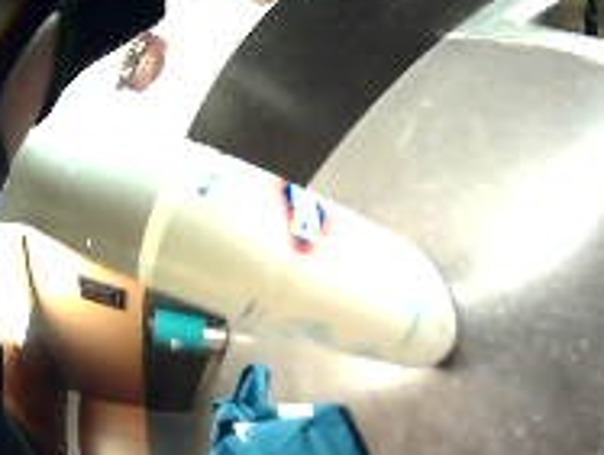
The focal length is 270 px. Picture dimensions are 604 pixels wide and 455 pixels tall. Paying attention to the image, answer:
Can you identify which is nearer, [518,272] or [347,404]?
[518,272]

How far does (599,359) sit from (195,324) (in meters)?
0.613

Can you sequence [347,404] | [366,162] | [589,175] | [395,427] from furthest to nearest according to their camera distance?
[366,162] > [347,404] > [395,427] > [589,175]

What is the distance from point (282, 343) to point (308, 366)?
67 millimetres

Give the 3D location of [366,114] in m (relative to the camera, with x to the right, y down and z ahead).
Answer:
(0.088, -0.174, 0.374)

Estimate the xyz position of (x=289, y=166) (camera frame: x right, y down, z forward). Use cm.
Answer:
(-2.3, -9.7, 41.9)

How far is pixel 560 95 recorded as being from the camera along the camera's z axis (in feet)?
0.422

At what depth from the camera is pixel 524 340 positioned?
0.100m

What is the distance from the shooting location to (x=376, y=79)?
338 mm

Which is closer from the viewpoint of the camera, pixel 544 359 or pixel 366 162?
pixel 544 359

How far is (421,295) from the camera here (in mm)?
121

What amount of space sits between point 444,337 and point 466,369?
30 mm

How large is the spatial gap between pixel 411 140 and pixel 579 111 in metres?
0.175

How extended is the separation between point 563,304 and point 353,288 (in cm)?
12.0

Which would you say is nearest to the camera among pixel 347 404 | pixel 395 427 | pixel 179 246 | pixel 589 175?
pixel 179 246

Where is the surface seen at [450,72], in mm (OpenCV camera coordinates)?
(165, -202, 258)

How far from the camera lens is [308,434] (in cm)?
17.9

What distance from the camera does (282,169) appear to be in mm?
421

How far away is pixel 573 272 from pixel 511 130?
0.430ft

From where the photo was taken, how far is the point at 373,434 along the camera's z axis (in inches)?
6.05

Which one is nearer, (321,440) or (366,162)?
(321,440)

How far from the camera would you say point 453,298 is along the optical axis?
152 millimetres

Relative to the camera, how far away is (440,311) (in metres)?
0.127
